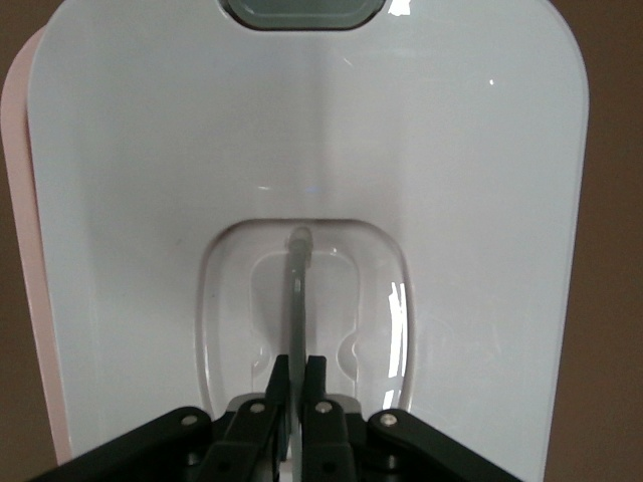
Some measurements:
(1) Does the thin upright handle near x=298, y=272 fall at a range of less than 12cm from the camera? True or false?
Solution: False.
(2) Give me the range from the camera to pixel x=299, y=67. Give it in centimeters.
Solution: 15.2
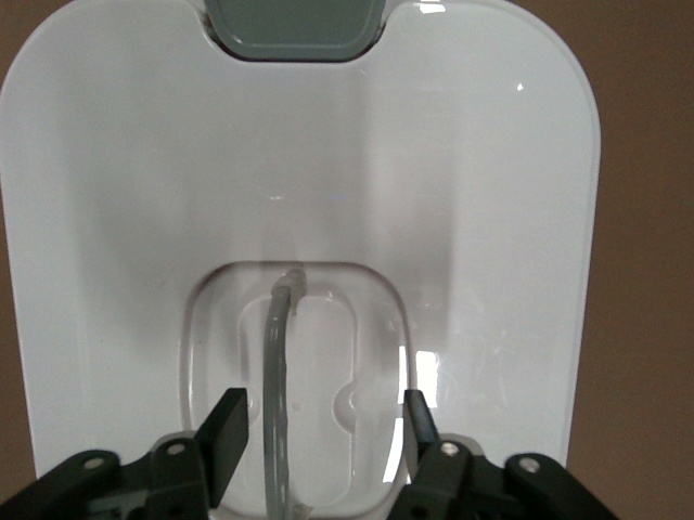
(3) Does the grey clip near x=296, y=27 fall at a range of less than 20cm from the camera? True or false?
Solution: True.
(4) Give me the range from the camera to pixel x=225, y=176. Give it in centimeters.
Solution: 15.6
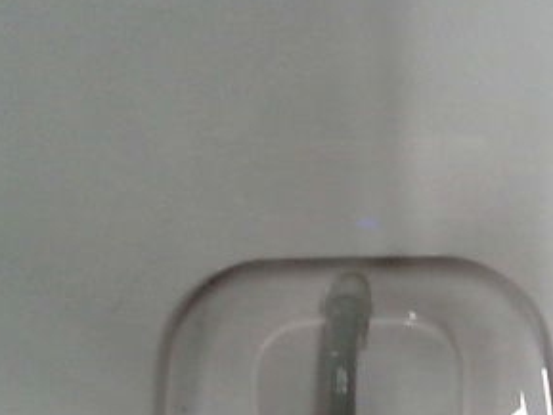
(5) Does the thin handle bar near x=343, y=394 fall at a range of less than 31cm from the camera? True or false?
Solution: True.
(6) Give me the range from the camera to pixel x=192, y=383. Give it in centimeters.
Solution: 18.0
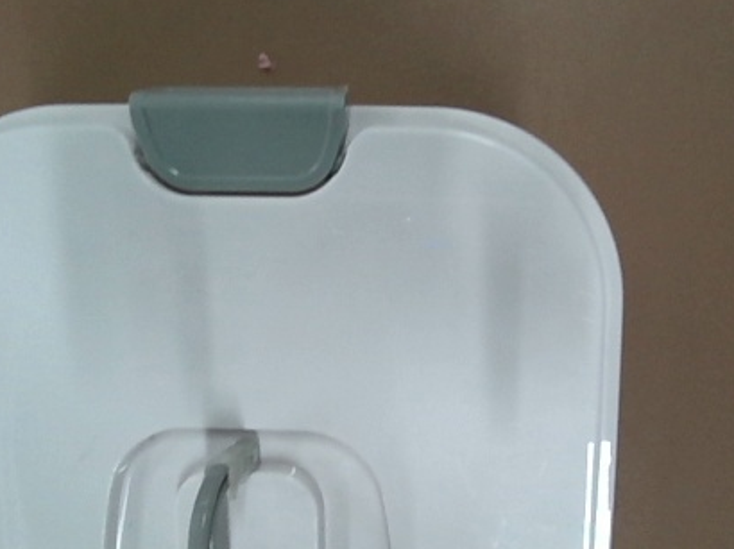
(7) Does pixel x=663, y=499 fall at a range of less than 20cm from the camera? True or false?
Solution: False.
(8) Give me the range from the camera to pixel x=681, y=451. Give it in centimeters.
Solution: 34.8
